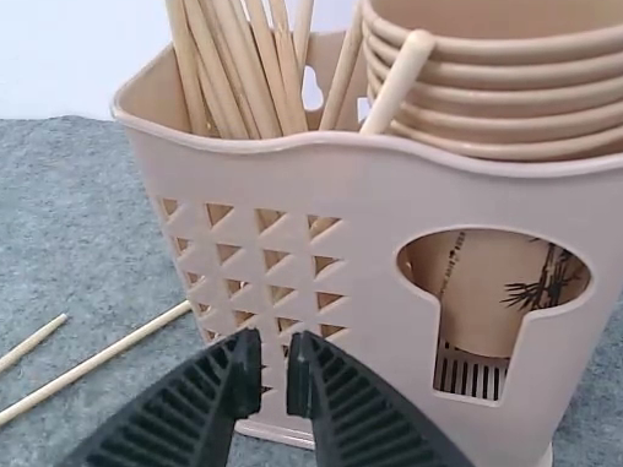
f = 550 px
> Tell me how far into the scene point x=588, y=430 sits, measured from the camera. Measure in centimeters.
24.0 cm
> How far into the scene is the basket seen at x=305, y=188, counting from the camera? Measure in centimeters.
14.8 cm
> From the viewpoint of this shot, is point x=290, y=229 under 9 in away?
yes
